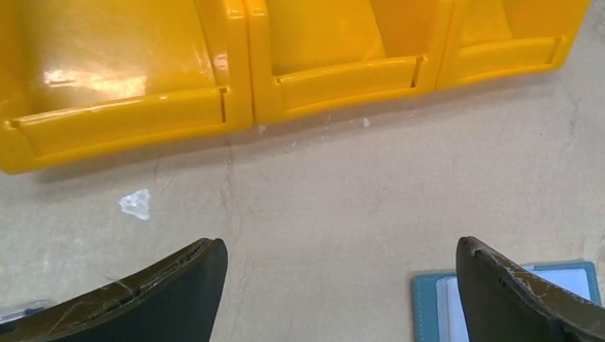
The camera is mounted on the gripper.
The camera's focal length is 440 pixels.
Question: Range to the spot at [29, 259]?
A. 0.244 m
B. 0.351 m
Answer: A. 0.244 m

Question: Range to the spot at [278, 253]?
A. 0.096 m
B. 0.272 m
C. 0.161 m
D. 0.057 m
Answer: B. 0.272 m

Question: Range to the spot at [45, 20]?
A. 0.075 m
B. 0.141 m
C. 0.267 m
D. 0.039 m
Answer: C. 0.267 m

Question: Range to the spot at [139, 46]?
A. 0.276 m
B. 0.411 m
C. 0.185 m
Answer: A. 0.276 m

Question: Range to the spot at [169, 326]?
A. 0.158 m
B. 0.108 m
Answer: B. 0.108 m

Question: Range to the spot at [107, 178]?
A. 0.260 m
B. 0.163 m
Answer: A. 0.260 m

